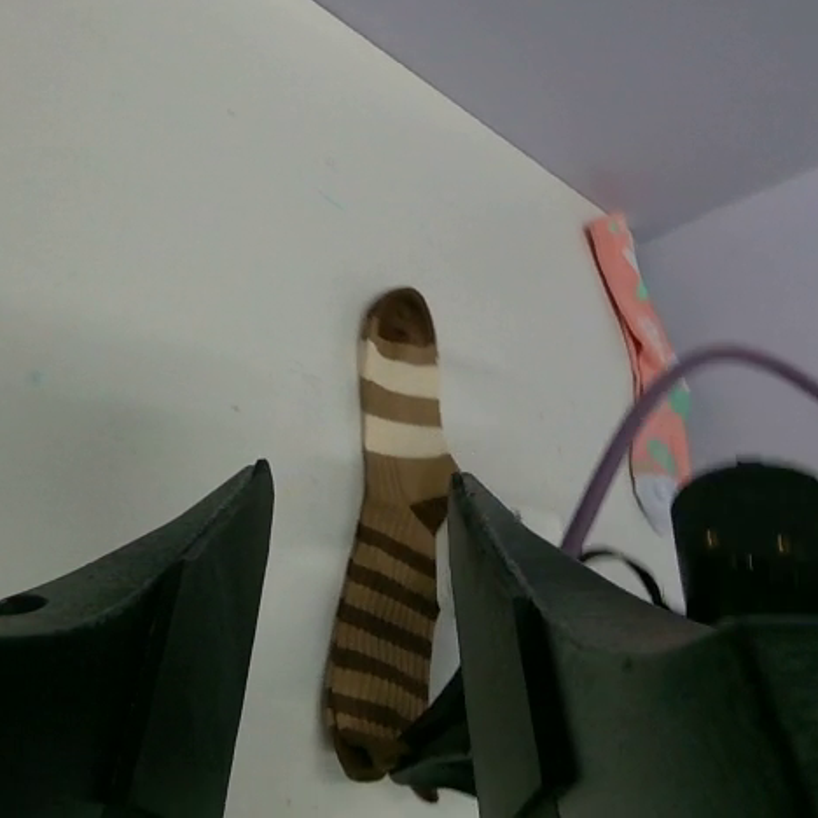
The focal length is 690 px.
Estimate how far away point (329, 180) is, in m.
0.480
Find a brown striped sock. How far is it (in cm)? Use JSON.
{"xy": [378, 668], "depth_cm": 38.6}
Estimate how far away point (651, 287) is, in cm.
90.3
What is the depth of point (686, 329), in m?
0.859
